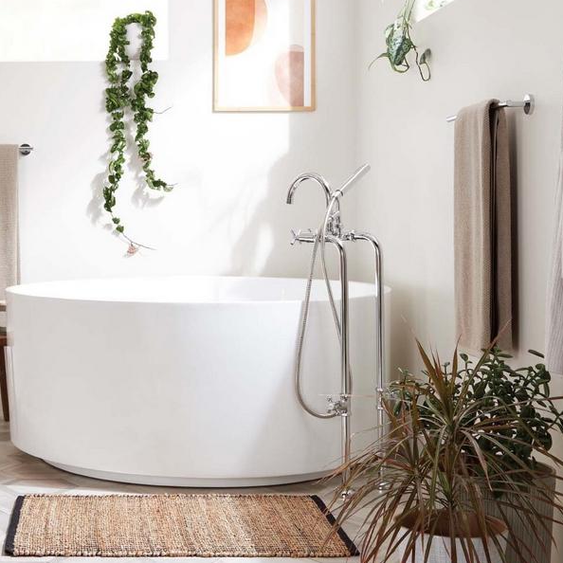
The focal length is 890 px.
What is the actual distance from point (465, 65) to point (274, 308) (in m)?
0.99

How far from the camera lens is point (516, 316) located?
247 cm

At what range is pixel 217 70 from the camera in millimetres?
4241

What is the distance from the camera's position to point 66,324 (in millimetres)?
2973

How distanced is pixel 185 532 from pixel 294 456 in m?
0.54

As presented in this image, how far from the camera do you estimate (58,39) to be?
4.33m

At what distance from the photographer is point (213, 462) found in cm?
292

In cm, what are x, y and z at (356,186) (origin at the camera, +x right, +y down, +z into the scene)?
(36, -46, 431)

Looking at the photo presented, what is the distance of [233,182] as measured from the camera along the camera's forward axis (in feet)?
14.0

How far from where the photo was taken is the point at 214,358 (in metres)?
2.88

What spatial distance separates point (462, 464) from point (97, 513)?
1.36 metres

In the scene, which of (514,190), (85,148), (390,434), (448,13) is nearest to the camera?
(390,434)

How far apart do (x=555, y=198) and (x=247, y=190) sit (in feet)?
8.13

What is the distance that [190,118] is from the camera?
4246mm

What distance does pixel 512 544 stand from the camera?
6.18ft

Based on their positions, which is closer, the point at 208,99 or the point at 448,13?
the point at 448,13

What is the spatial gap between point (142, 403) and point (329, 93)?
2011 millimetres

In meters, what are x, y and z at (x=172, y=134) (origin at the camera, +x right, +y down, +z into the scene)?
(-0.52, -0.70, 4.24)

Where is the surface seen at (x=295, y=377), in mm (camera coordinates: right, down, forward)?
(45, 314, 2918)

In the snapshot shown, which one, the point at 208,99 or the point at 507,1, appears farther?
the point at 208,99

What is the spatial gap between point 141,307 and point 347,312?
67 centimetres

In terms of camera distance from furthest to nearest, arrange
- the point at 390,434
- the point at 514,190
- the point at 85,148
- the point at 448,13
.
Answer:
1. the point at 85,148
2. the point at 448,13
3. the point at 514,190
4. the point at 390,434

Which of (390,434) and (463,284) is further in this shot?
(463,284)
